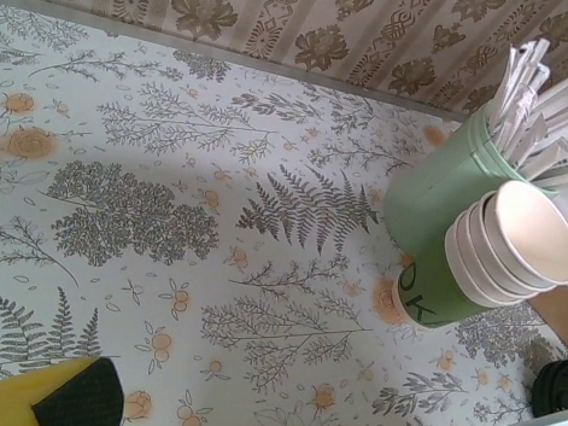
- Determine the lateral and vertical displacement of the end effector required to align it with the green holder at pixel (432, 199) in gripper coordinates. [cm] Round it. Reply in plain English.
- The alignment correction needed for the green holder at pixel (432, 199) in the gripper's own frame is 9cm to the right and 12cm down.
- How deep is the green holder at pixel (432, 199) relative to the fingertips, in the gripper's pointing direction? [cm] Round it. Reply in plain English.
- In the pointing direction, the distance still to close between the jaws and the green holder at pixel (432, 199) is 34cm.
